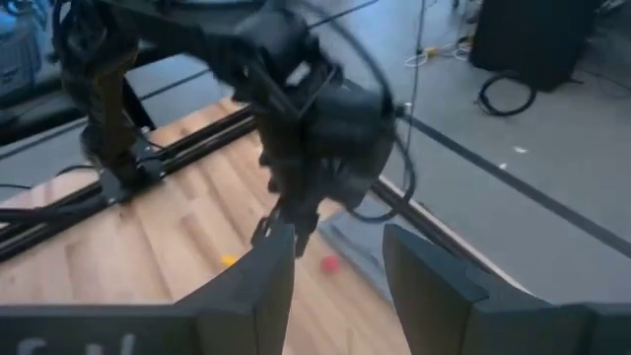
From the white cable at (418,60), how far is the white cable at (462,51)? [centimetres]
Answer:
35.0 cm
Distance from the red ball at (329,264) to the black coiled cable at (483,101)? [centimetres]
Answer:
186.1 cm
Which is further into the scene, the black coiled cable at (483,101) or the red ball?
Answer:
the black coiled cable
